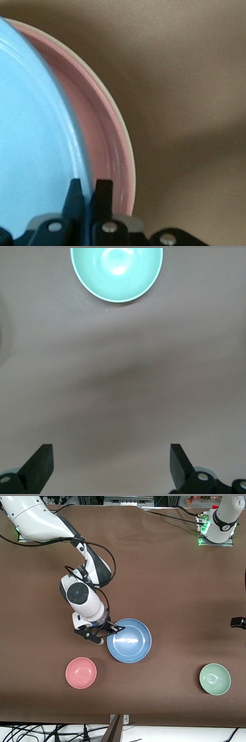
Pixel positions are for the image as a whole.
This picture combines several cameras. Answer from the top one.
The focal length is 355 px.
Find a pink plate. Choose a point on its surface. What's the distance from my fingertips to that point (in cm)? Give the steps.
Where the fingertips would meet: pixel (93, 201), depth ≈ 16.4 cm
Pink plate: pixel (108, 126), depth ≈ 21.4 cm
Forward = object depth - fingertip depth = 21.4 - 16.4 = 5.0 cm
Right of the fingertips ≈ 0.6 cm
Down from the fingertips ≈ -2.7 cm
Distance = √(forward² + right² + down²) = √(5.0² + 0.6² + (-2.7)²) = 5.7 cm
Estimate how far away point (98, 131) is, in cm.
22.1
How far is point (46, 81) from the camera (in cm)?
16.5
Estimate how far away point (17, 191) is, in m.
0.190
